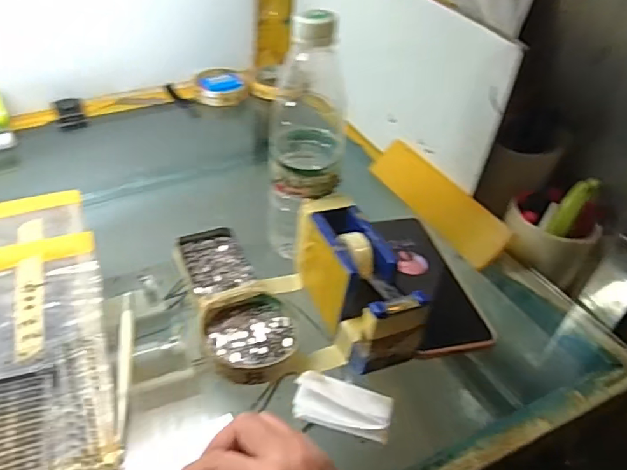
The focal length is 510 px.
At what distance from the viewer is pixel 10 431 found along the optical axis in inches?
13.34

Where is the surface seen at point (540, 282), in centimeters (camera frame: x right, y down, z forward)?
(21.9, 4.6, 53.1)

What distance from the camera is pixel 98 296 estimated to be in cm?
44.2

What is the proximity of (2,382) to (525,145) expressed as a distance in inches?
23.28

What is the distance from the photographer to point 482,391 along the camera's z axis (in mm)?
625

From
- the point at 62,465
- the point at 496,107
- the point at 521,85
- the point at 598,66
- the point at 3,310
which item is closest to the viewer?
the point at 62,465

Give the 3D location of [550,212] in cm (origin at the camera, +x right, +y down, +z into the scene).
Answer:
(22.4, -2.2, 52.1)

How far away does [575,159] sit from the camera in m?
0.577

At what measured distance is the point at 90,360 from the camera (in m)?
0.388

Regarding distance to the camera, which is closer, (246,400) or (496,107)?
(496,107)

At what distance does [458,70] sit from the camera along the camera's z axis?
520 millimetres

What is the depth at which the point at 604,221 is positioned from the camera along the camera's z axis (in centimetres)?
55.1

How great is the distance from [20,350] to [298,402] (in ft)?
0.747

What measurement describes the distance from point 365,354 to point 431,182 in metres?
0.265

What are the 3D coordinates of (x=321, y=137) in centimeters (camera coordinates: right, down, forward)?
(0.5, -8.9, 46.6)

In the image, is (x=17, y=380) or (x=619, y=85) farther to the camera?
(x=619, y=85)

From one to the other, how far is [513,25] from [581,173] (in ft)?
0.560

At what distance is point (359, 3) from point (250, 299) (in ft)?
1.387

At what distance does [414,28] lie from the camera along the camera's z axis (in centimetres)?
57.1

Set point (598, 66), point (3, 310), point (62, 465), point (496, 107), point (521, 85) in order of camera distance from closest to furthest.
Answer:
point (62, 465)
point (3, 310)
point (496, 107)
point (598, 66)
point (521, 85)

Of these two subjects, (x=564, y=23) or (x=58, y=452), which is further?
(x=564, y=23)

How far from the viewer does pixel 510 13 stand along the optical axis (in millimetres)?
547

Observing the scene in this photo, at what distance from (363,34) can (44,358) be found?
52.6 centimetres
